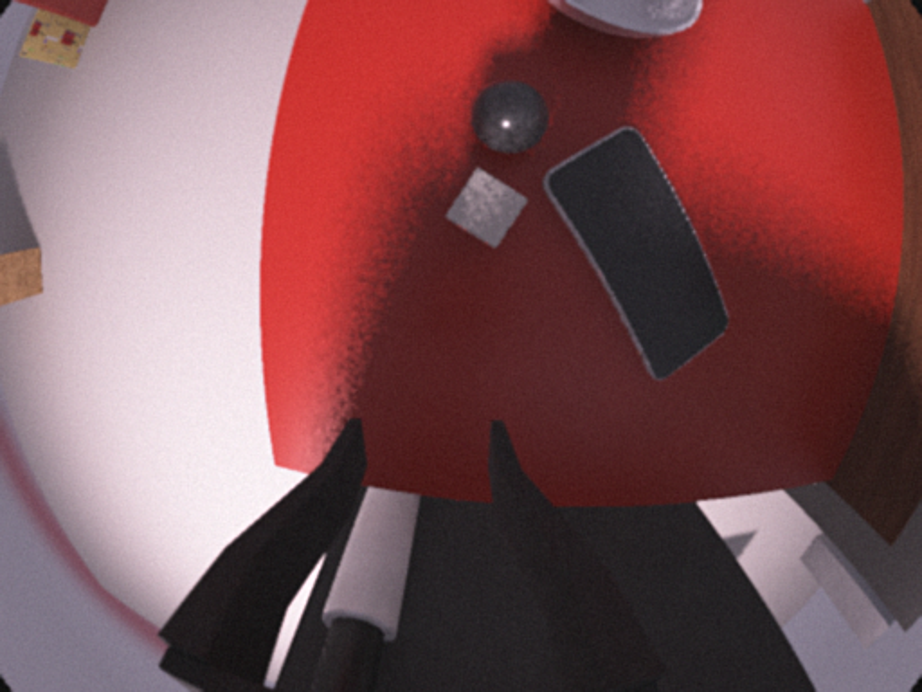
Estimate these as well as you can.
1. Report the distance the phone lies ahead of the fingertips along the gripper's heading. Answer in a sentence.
Projected onto the approach axis, the distance from the fingertips to the phone comes to 3.5 inches.
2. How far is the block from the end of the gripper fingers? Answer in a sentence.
The block lies roughly 4.6 inches from the fingertips.
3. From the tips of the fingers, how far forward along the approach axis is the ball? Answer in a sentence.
Only counting the approach direction, the ball is forward of the fingertip plane by 2.4 inches.
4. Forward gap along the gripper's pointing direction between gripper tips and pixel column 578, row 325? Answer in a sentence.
Pixel column 578, row 325 lies ahead of the gripper tips, along the gripper axis, by 3.9 inches.
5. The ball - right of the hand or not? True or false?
True
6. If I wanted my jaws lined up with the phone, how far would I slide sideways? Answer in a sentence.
For the fingers to line up with the phone, the hand should shift 4.9 inches right.
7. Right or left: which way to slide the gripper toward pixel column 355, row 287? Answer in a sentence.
Relative to the gripper, pixel column 355, row 287 is on the left.
